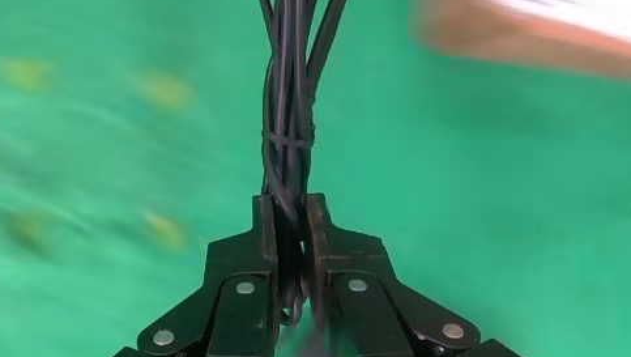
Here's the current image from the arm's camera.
<question>Is the box at 612,33 less than 10 centimetres from the camera?</question>
<answer>Nope</answer>
<question>Which is closer to the camera if you compare the spot at pixel 106,283 and the spot at pixel 551,306?</question>
<answer>The spot at pixel 106,283, it seems.</answer>
<question>Find how much deeper the spot at pixel 460,72 is than the spot at pixel 141,311 in this image. [cm]</question>
<answer>6.0 centimetres more distance.</answer>
<question>What's the depth to the spot at pixel 461,114 in cm?</question>
<answer>It's about 30.2 centimetres away.</answer>
<question>Which is nearer in depth, the spot at pixel 275,204 or the spot at pixel 77,220?</question>
<answer>The spot at pixel 275,204 is the nearer one.</answer>
<question>What's the 3D distance the spot at pixel 77,220 to the box at 612,33 in cm?</question>
<answer>Around 28.9 centimetres, point to point.</answer>
